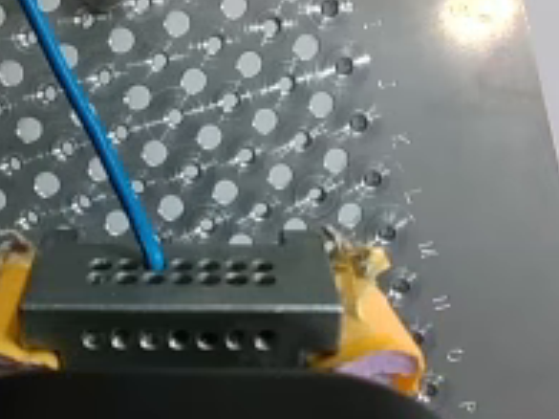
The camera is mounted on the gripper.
What distance separates the dark connector at [176, 305] from the camera? Tell me briefly. Roughly 11.6cm.
Please report the distance between the lens and pixel [534, 162]. Tell me briefly. It's 31.1cm away.
How far is the dark connector at [176, 305] away from pixel [440, 368]? Tell me briefly. About 22.1cm.
how far away is pixel [376, 142] from the camera in this shot
Tell me briefly. The depth is 30.6cm.
